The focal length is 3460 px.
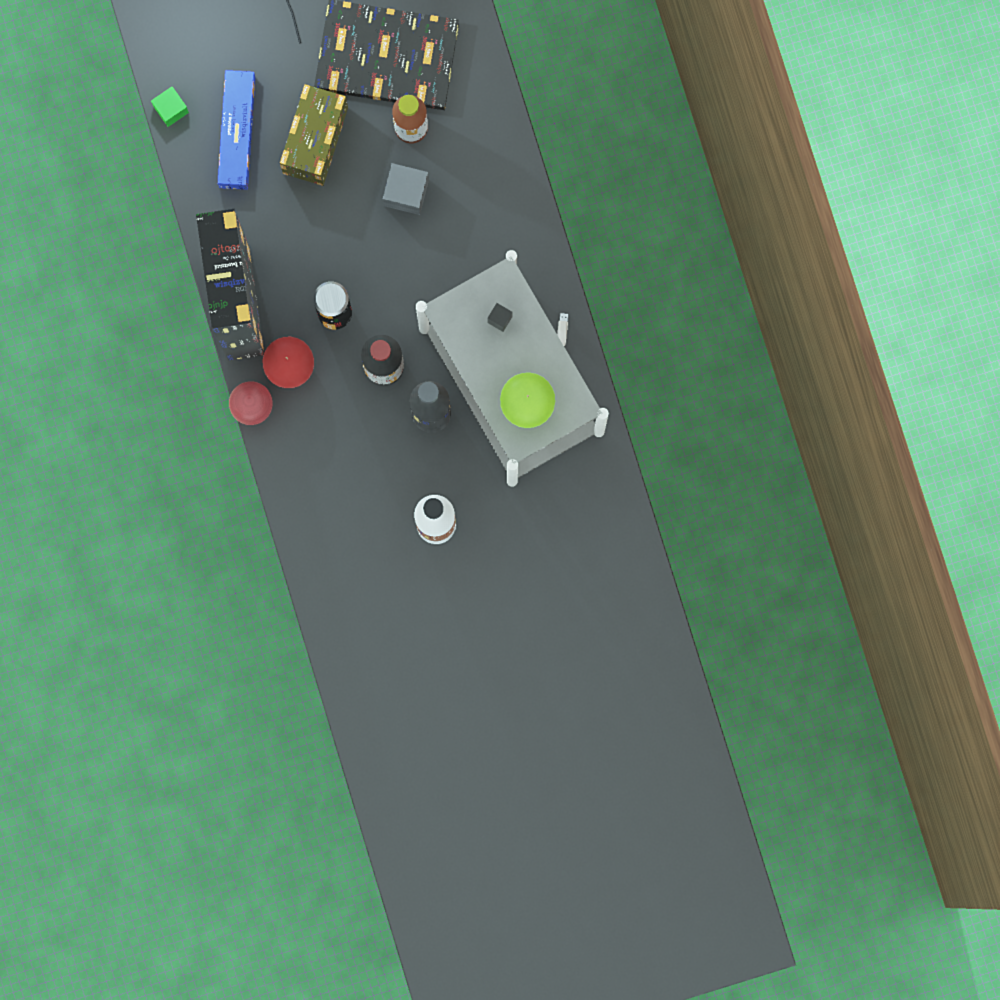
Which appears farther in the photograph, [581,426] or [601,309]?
[601,309]

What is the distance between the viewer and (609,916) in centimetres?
524.9

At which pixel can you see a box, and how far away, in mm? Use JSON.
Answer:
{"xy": [314, 135], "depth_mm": 5306}

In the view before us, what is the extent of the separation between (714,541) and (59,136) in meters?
1.34

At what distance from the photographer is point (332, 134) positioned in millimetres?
5306

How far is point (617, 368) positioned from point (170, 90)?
1029 millimetres

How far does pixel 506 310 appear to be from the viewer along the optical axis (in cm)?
510.3

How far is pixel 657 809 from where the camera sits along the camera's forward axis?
17.282 ft

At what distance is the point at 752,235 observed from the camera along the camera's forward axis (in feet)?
18.73

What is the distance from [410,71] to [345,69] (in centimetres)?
10.1

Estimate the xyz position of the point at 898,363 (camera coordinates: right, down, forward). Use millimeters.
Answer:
(688, -236, 5976)

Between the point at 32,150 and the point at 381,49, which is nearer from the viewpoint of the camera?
the point at 381,49

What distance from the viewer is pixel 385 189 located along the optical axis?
17.446 feet

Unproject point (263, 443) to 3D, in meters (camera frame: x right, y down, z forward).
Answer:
(-0.364, -0.087, 5.332)

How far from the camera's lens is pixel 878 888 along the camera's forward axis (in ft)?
19.27

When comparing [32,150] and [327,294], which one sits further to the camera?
[32,150]

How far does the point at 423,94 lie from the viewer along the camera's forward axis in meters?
5.37

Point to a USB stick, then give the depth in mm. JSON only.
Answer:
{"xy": [563, 328], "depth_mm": 5342}

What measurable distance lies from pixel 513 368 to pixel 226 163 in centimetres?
58.7
